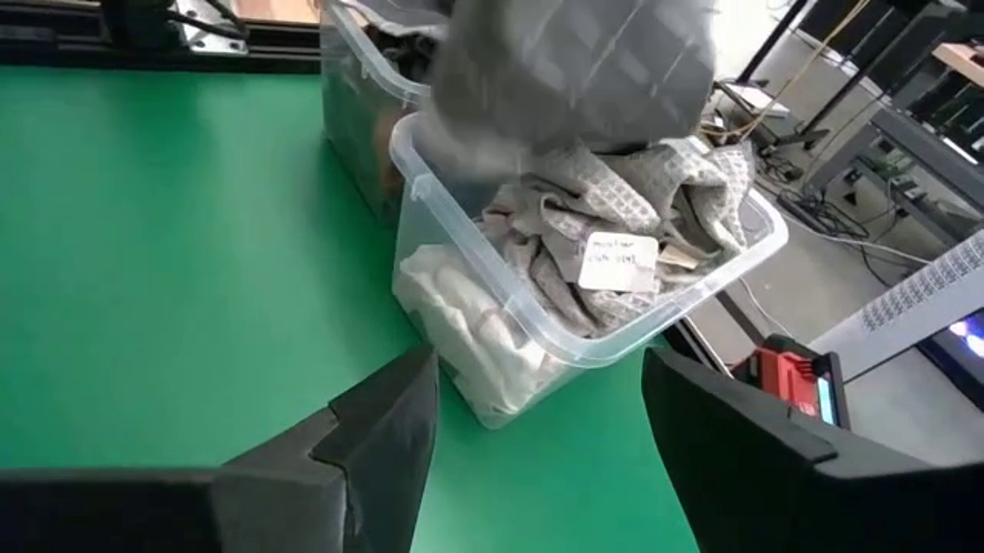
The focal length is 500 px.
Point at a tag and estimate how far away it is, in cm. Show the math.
Pixel: (620, 254)
Edges: (616, 288), (621, 233)
Size in the image = sqrt((621 - 616)^2 + (288 - 233)^2) = 55 px
Physical size ≈ 2.5 cm
Distance from the camera = focal length * physical size / size in the image = 500 * 2.5 / 55 = 22.7 cm
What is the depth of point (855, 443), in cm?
6.4
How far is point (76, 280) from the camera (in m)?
0.29
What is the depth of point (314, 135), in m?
0.43
